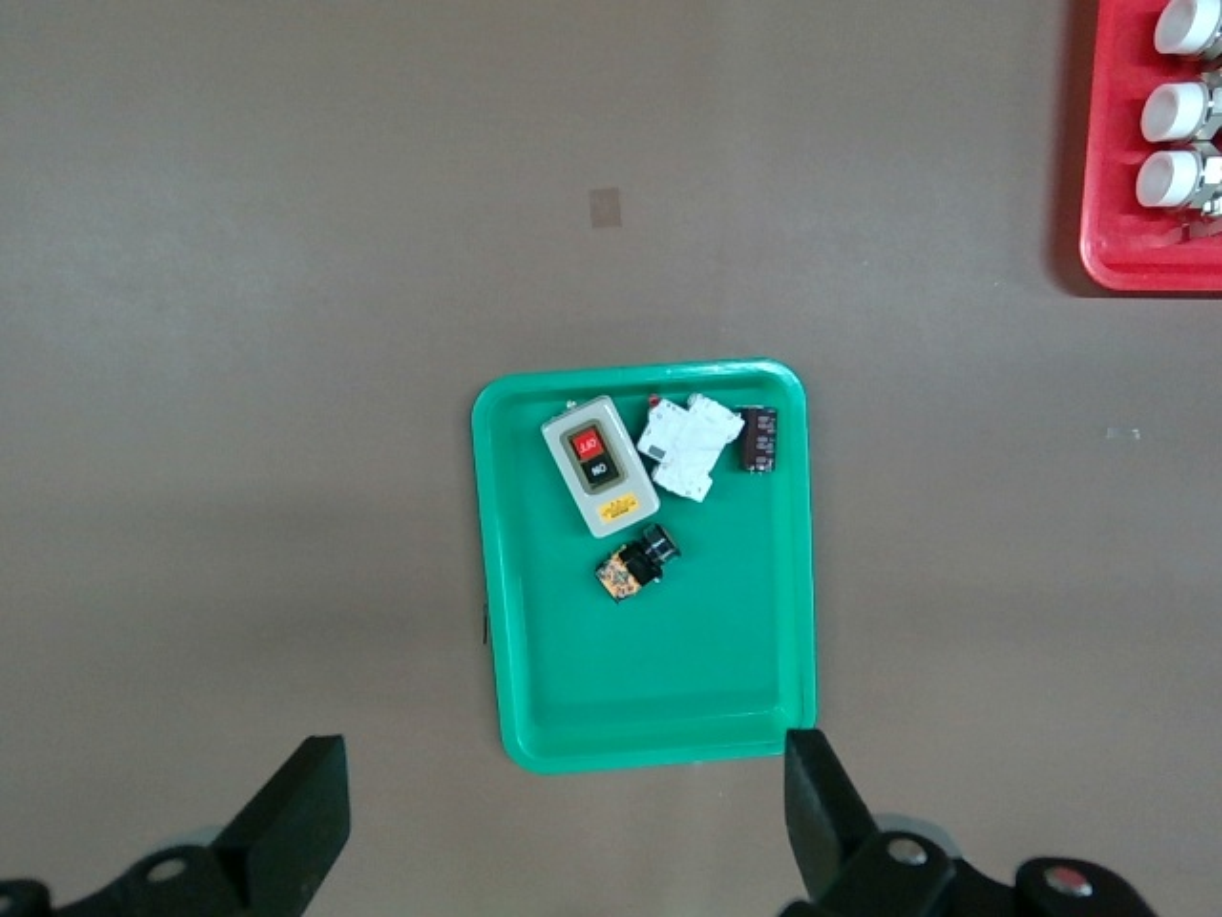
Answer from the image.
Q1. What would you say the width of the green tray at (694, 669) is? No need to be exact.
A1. 267 millimetres, roughly.

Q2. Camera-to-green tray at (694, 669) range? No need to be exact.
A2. I'd say 637 millimetres.

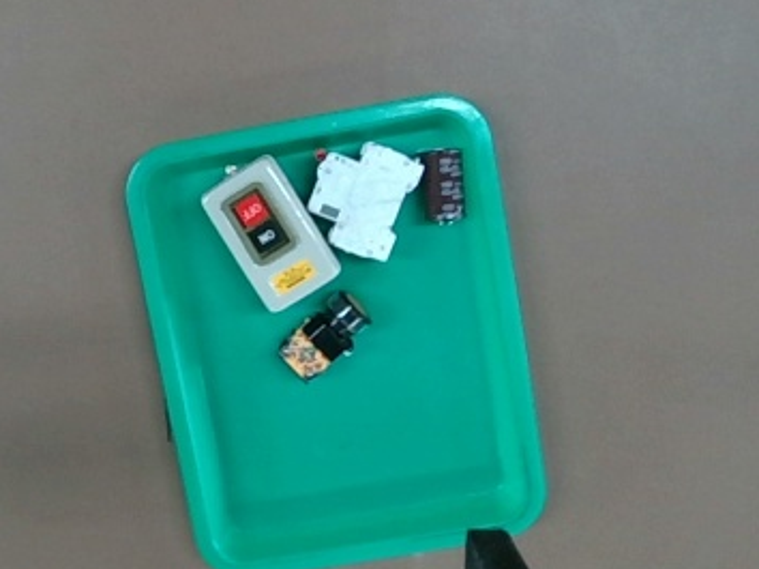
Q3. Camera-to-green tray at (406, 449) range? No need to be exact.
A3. I'd say 637 millimetres.

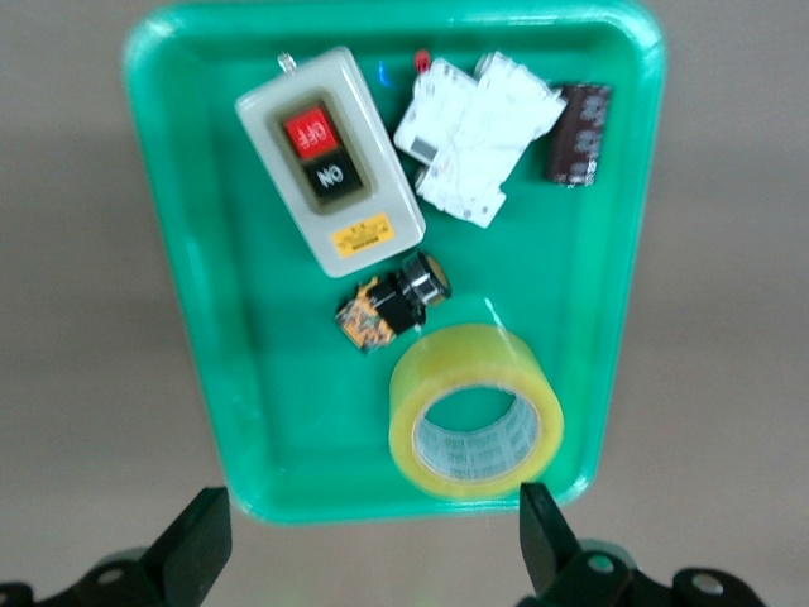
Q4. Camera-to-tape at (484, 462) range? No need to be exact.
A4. I'd say 340 millimetres.

